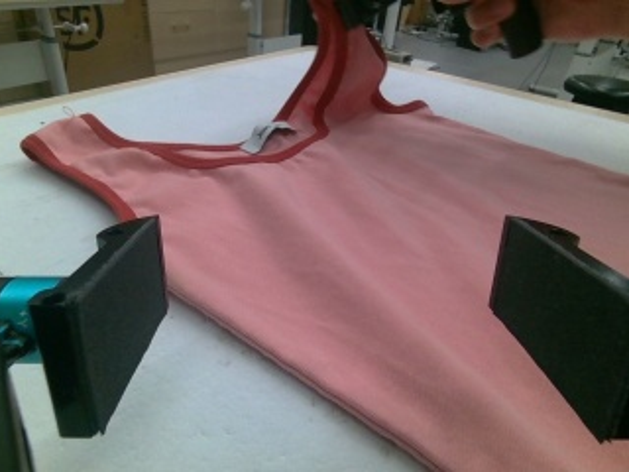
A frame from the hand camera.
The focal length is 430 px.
Could you estimate how far the spot at (303, 183) is from the camera? No need to be exact.
It's roughly 0.28m from the lens.
The spot at (533, 396) — depth? No need to be exact.
Looks like 0.16m.
I'd like the distance from the camera to the spot at (209, 437). No need to be exact.
Estimated at 0.13m.
The spot at (162, 115) — depth? No need to be exact.
Approximately 0.36m.
How far into the scene is the spot at (230, 323), counting from the camera? No need to be exact.
About 0.17m from the camera.
